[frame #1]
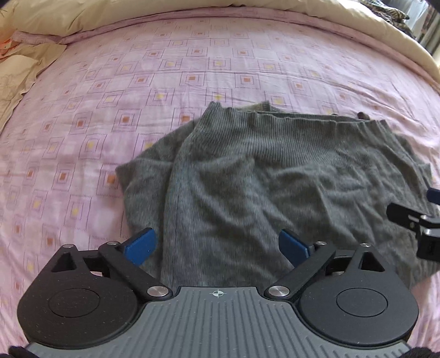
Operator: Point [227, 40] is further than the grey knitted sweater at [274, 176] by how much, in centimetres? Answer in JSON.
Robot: {"answer_cm": 12.1}
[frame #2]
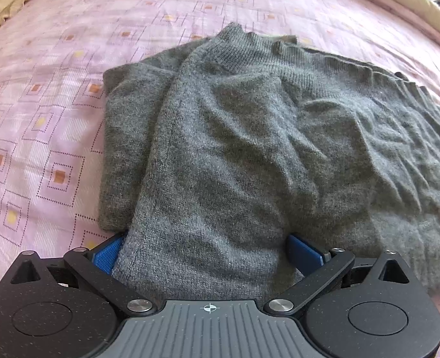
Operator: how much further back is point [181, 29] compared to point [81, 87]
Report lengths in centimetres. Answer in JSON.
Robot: {"answer_cm": 3.8}
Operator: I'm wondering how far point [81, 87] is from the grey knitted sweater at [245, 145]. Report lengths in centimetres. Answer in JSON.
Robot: {"answer_cm": 14.5}
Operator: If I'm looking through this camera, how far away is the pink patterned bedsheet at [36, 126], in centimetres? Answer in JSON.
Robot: {"answer_cm": 15.1}
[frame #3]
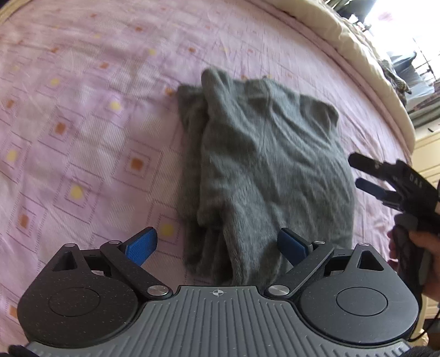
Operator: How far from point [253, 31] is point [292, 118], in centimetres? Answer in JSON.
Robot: {"answer_cm": 22.7}
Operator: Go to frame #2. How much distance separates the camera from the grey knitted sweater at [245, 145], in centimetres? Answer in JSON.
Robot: {"answer_cm": 14.5}
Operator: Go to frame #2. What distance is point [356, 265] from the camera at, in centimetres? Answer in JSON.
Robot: {"answer_cm": 8.3}
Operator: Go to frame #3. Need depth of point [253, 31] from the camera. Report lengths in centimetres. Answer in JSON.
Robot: {"answer_cm": 29.4}
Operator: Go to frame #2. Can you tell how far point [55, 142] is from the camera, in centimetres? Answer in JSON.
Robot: {"answer_cm": 14.7}
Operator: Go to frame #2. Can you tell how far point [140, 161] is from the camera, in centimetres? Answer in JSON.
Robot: {"answer_cm": 13.2}
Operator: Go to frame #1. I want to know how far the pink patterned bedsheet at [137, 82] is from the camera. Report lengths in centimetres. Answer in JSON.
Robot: {"answer_cm": 25.5}
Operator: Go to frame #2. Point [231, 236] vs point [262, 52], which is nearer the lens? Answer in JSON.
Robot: {"answer": "point [231, 236]"}
